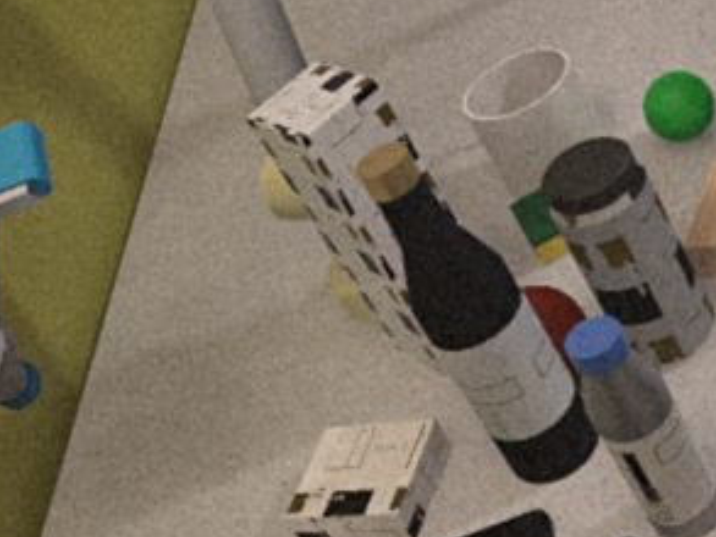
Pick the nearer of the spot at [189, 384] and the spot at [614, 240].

The spot at [614, 240]

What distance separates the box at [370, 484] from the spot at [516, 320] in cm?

16 cm

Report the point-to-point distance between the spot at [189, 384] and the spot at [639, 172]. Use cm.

45 cm

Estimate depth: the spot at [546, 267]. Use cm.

101 cm

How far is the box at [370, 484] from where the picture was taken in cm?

88 cm

